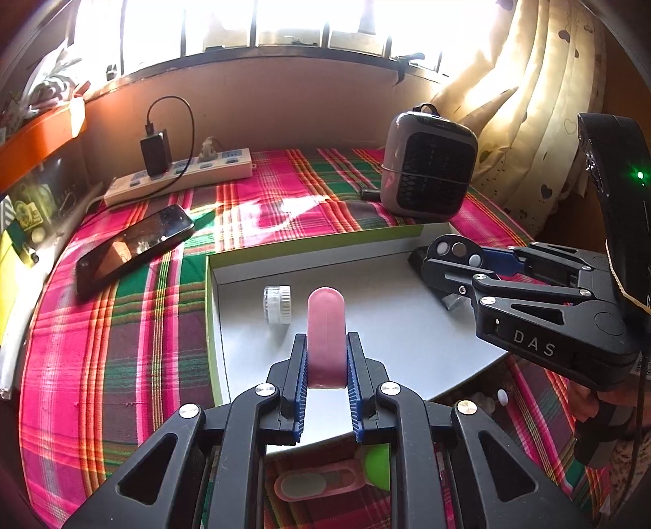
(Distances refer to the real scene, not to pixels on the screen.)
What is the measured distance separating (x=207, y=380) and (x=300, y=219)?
19.3 centimetres

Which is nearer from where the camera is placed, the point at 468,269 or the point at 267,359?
the point at 468,269

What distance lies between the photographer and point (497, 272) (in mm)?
149

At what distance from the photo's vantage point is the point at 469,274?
0.132 metres

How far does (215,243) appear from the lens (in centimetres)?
23.7

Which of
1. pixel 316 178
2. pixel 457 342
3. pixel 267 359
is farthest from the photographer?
pixel 316 178

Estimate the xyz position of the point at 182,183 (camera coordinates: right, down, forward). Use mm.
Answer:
(-212, -138, 309)

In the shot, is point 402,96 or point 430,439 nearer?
point 430,439

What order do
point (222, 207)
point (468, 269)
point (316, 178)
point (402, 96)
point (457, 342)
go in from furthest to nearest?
point (402, 96) > point (316, 178) > point (222, 207) > point (457, 342) > point (468, 269)

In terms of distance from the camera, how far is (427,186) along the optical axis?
26.4cm

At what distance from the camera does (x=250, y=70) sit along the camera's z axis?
335 mm

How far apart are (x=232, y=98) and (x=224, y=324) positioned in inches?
17.01

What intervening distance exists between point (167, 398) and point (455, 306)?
24.1cm

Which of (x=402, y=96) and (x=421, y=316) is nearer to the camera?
(x=421, y=316)

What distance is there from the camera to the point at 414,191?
0.268 m

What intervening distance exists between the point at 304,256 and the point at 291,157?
289 mm

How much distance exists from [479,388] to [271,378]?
0.166 m

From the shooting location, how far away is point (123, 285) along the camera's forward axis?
0.188 m

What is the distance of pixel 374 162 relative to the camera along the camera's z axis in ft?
1.433

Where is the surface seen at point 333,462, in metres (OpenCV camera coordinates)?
(0.005, 0.111, 0.120)

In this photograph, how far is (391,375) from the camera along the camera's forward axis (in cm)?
16.2

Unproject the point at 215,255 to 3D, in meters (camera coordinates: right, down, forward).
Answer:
(-0.084, -0.016, 0.179)

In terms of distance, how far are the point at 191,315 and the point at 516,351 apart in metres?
0.213
